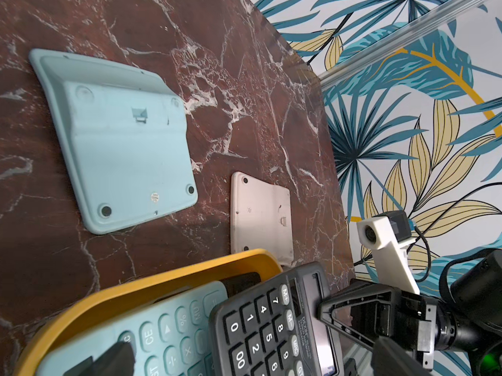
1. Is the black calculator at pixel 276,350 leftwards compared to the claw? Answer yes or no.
No.
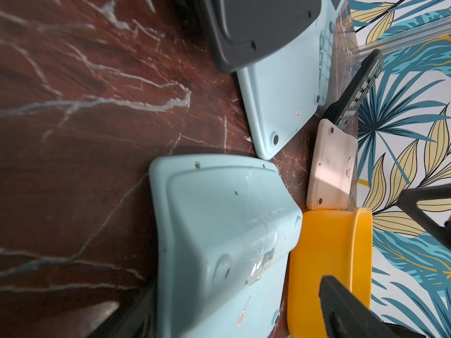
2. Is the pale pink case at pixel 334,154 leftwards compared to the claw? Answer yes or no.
No.
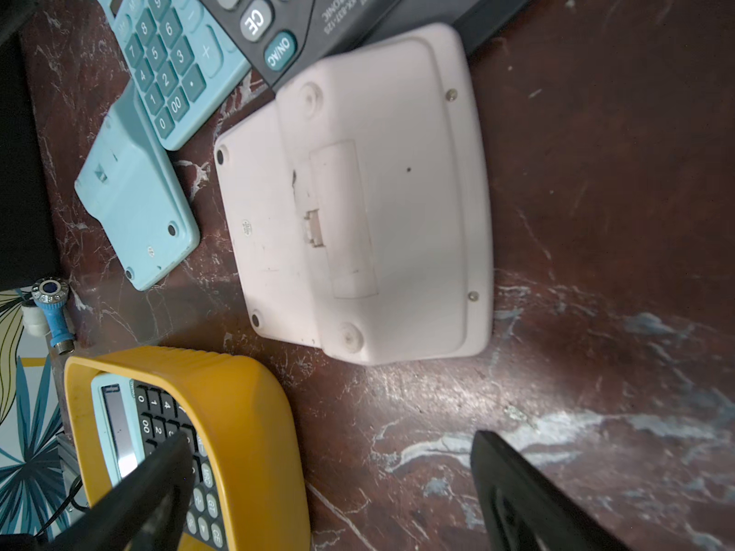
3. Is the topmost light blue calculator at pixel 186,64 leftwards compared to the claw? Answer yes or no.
Yes.
